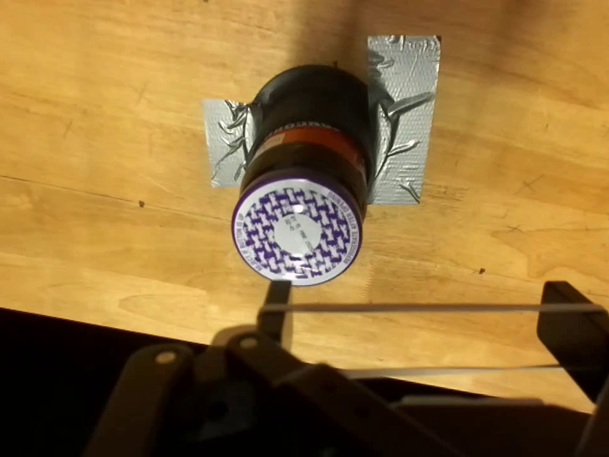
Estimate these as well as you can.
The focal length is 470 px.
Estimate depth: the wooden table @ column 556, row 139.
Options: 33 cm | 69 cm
33 cm

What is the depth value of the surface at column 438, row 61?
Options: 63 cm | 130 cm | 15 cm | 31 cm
31 cm

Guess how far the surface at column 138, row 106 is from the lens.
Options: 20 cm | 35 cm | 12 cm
35 cm

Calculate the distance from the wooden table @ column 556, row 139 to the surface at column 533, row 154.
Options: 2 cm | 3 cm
2 cm

